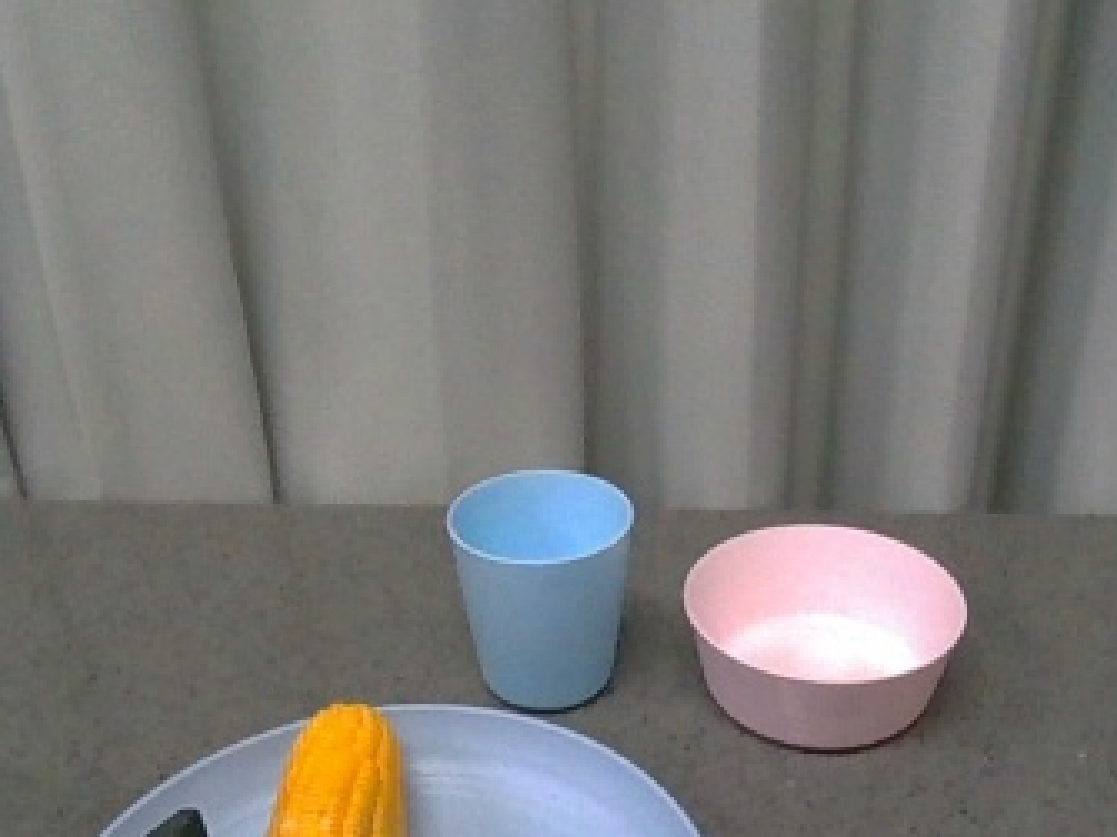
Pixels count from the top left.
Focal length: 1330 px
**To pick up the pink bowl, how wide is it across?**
4.4 inches.

